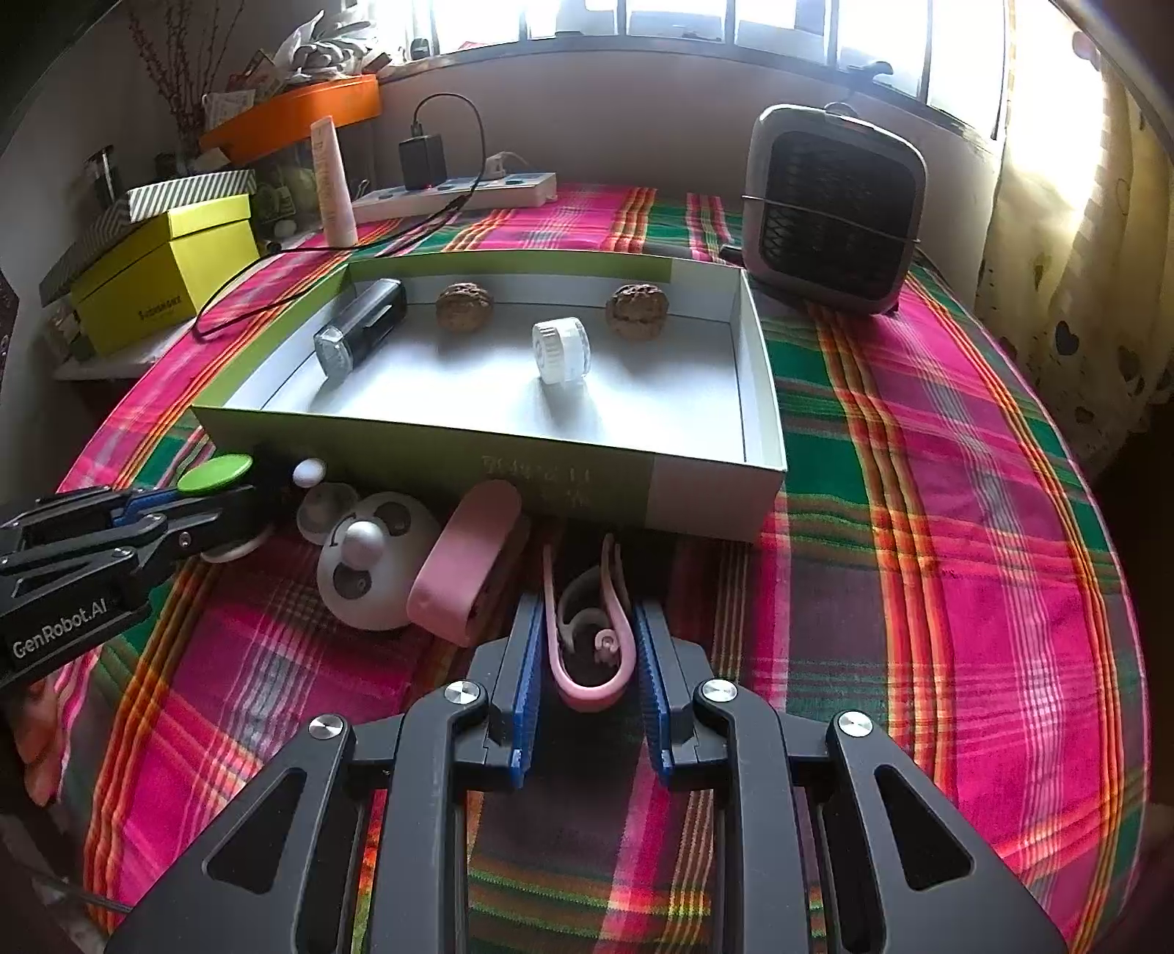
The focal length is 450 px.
hey, in this photo is the bright checked cloth located at (931, 577) on the left or right side of the pink clip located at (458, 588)?
Answer: right
With respect to the camera, is the pink clip moved farther or closer when it's brought to the box located at (698, 442)?
Answer: farther
Seen from the wrist camera, is moving the pink clip toward the box located at (698, 442) a move to the right or to the left?
Answer: right
Considering only the image's vertical axis, to reach the box located at (698, 442), which way does the pink clip need to move?
Answer: up
Robot gripper fingers open to 1 centimeter: is the pink clip narrow enough to fit between them? (Y/N)
Answer: N
